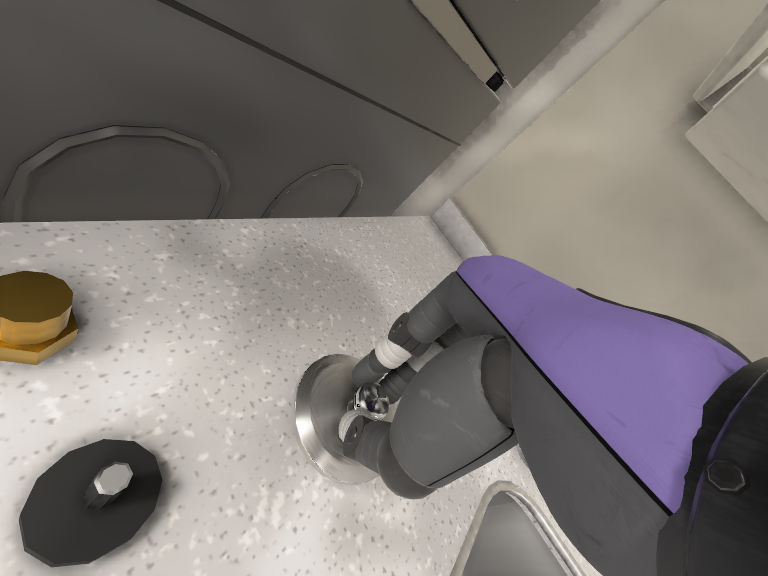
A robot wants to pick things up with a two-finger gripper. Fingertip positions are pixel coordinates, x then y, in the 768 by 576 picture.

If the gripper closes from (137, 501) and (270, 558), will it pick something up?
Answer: No

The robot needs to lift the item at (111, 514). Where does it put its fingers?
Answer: [[14, 455], [172, 532]]

